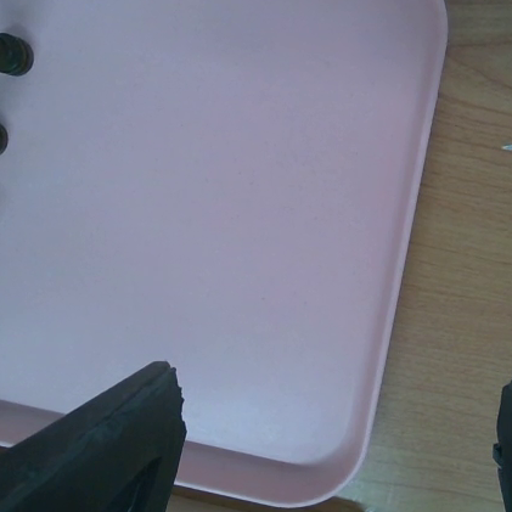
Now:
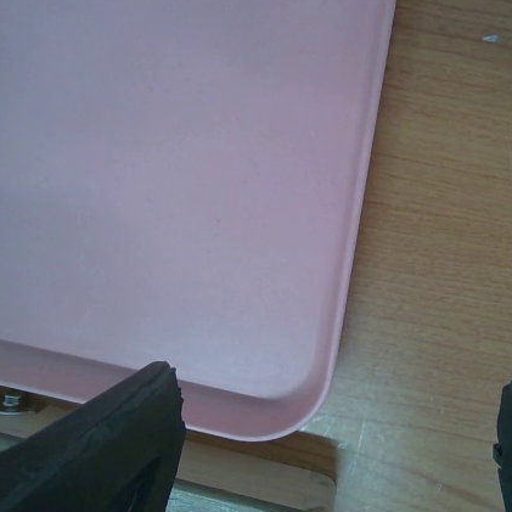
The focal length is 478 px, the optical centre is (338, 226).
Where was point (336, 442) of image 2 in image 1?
[364, 506]
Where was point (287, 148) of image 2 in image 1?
[329, 236]
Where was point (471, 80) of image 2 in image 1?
[491, 182]
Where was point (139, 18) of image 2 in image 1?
[199, 119]
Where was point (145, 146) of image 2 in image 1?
[197, 230]
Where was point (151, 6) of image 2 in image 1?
[211, 109]
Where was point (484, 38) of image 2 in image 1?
[503, 147]
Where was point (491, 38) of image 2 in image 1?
[509, 147]
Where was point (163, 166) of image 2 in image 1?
[214, 248]
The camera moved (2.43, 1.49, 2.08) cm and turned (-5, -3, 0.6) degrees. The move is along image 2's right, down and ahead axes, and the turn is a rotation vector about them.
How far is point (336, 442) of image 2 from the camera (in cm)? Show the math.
In image 1: (364, 506)
Lens distortion: small
Without the rotation = (364, 506) rotated by (5, 3, -0.6) degrees = (390, 453)
Shift in x = 390 - 336 = 54 px
Pixels from centre = 390 - 338 = 52 px
Depth = (focal length * move right - pixels from centre * move ahead) / shift = (478 * 2.43 - 52 * 2.08) / 54 = (1161.54 - 108.16) / 54 = 1053.38 / 54 = 19.5 cm
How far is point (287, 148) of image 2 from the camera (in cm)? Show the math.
In image 1: (329, 236)
Lens distortion: small
Without the rotation = (329, 236) rotated by (5, 3, -0.6) degrees = (354, 194)
Shift in x = 354 - 287 = 67 px
Pixels from centre = 354 - 338 = 16 px
Depth = (focal length * move right - pixels from centre * move ahead) / shift = (478 * 2.43 - 16 * 2.08) / 67 = (1161.54 - 33.28) / 67 = 1128.26 / 67 = 16.8 cm
